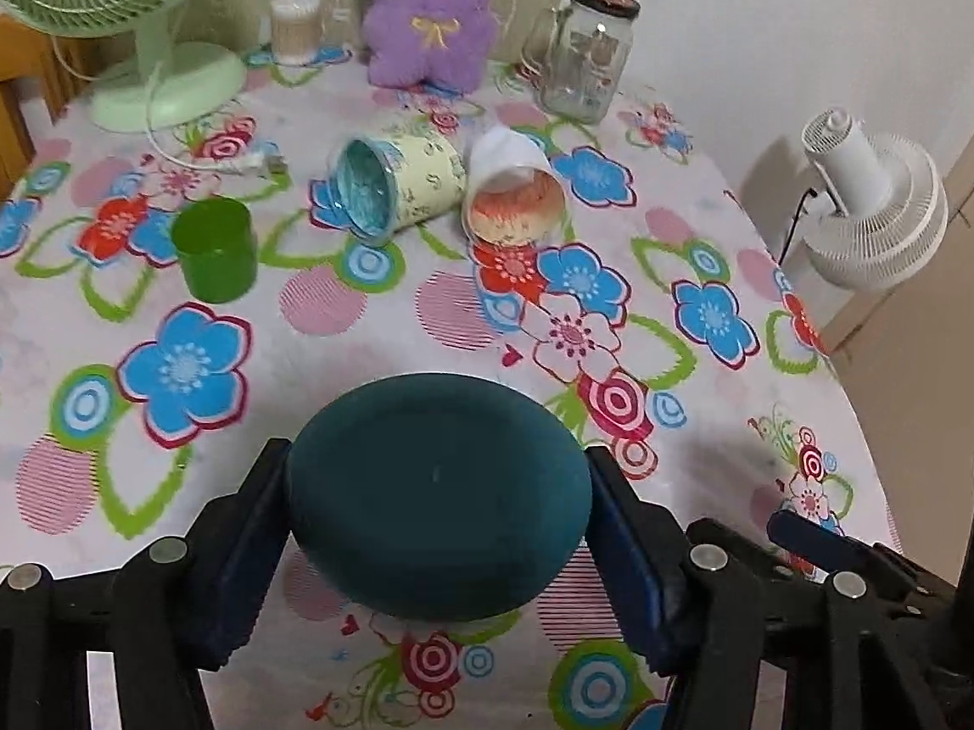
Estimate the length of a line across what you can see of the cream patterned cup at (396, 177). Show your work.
Physical span ≈ 9.2 cm
Endpoints: (340, 202), (458, 151)
Span in the image = sqrt((458 - 340)^2 + (202 - 151)^2) = 129 px
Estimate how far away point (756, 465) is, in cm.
28.5
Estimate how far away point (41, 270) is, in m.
0.304
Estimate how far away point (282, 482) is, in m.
0.101
